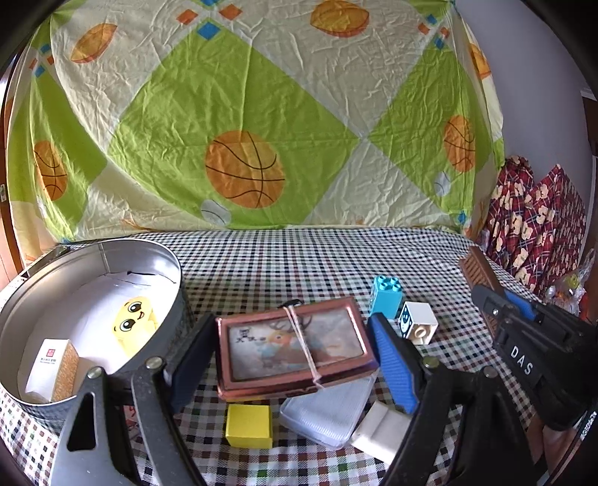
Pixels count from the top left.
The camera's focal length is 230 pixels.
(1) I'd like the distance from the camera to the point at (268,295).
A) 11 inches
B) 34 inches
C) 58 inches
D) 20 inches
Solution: A
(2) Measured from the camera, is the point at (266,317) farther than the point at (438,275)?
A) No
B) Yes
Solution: A
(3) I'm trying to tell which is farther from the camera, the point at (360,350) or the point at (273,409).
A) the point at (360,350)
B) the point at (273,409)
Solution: B
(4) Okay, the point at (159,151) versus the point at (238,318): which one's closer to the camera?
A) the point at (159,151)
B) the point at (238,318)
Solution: B
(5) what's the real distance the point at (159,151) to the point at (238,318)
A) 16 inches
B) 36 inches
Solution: A
